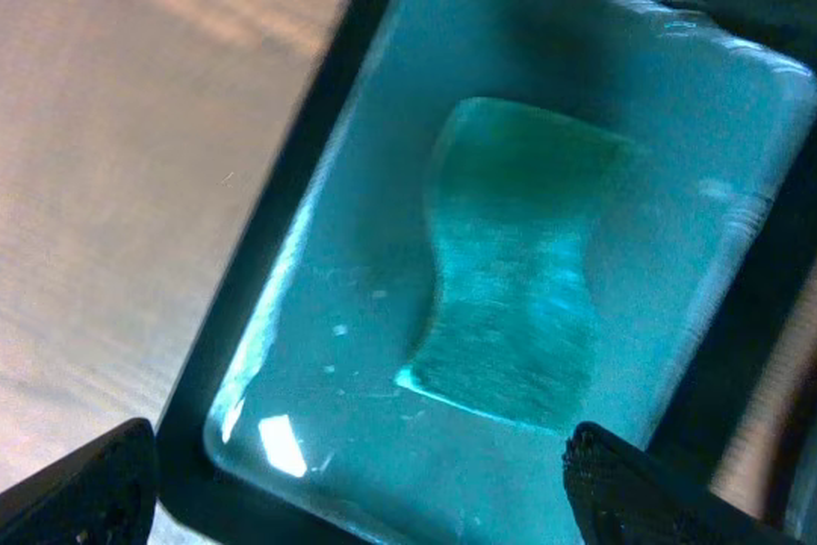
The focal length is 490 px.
[request] Question for the scene: gripper goes 0.07m ahead in its facing direction — is the green sponge still beyond it? (yes/no)
[reply] Yes
[request] What is the fingertip distance to the small teal tray at (327,327)?
[reply] 0.119m
[request] distance from fingertips to the small rectangular tray at (327,377)?
[reply] 0.120m
[request] How far do I need to slide sideways to line up with the green sponge?
[reply] Right by 0.055m
